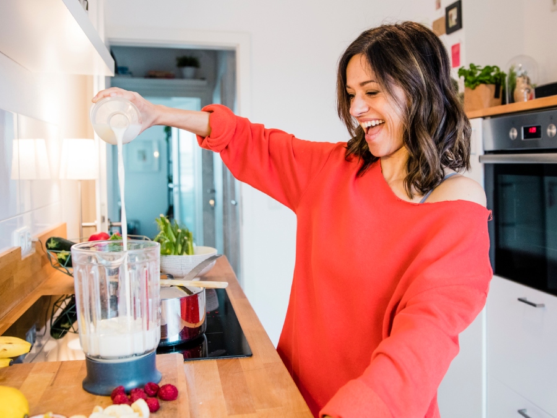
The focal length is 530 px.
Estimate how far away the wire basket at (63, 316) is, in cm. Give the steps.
Edge pixels: (65, 297), (63, 337)
Actual size ~ 11.1 cm
Size in pixels = sqrt((65 - 63)**2 + (337 - 297)**2) = 40 px
Depth = focal length * actual size / size in pixels = 530 * 11.1 / 40 = 147.1 cm
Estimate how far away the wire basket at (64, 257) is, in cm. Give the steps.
Edge pixels: (45, 245), (148, 240)
Actual size ~ 33.0 cm
Size in pixels = sqrt((148 - 45)**2 + (245 - 240)**2) = 103 px
Depth = focal length * actual size / size in pixels = 530 * 33.0 / 103 = 169.8 cm
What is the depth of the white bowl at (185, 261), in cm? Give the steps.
Edge pixels: (160, 262), (216, 253)
Actual size ~ 19.4 cm
Size in pixels = sqrt((216 - 160)**2 + (262 - 253)**2) = 57 px
Depth = focal length * actual size / size in pixels = 530 * 19.4 / 57 = 180.4 cm
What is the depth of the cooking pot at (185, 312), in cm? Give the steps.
Edge pixels: (182, 286), (182, 343)
Actual size ~ 12.1 cm
Size in pixels = 343 - 286 = 57 px
Depth = focal length * actual size / size in pixels = 530 * 12.1 / 57 = 112.5 cm
